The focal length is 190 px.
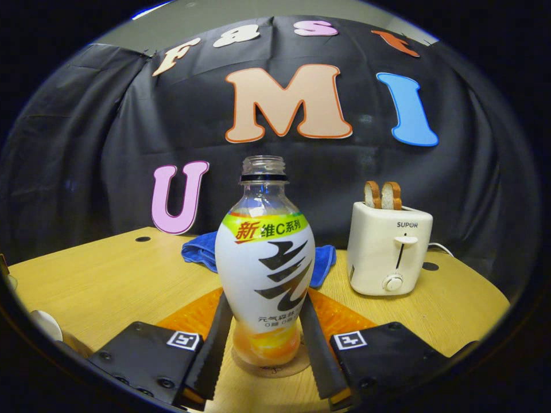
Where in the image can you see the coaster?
(296, 366)

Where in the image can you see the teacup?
(46, 324)

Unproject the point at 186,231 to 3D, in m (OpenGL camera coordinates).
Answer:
(-0.321, -0.101, -0.601)

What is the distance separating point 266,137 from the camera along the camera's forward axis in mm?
531

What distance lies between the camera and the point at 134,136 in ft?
2.219

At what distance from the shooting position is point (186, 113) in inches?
23.71

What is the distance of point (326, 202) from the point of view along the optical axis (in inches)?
21.67

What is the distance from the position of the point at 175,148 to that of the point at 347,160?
2.156 feet

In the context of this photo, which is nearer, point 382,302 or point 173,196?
point 382,302

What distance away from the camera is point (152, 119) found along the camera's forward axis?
2.157 feet

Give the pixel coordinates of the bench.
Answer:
(118,281)

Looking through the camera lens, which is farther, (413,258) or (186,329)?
(413,258)

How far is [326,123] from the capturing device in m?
0.494

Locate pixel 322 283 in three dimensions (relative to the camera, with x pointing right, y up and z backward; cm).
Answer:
(9.5, -17.0, -32.5)

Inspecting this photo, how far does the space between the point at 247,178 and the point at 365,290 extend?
29.2 centimetres

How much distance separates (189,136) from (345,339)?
0.770 meters

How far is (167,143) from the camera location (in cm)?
66.1

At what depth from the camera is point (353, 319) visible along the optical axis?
0.088 meters

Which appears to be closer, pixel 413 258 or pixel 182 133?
pixel 413 258

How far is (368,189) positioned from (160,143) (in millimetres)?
829
